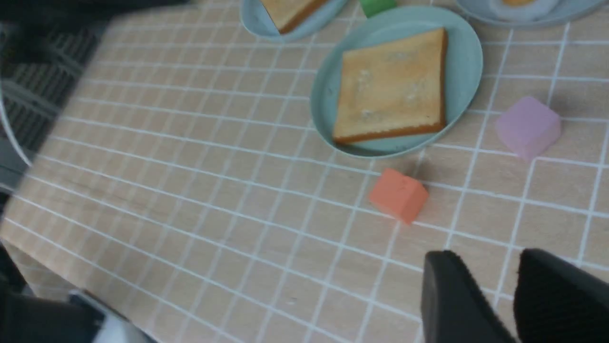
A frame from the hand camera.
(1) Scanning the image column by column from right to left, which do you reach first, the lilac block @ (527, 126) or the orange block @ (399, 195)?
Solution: the lilac block
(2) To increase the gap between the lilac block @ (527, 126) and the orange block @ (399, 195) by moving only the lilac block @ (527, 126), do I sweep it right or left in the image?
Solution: right
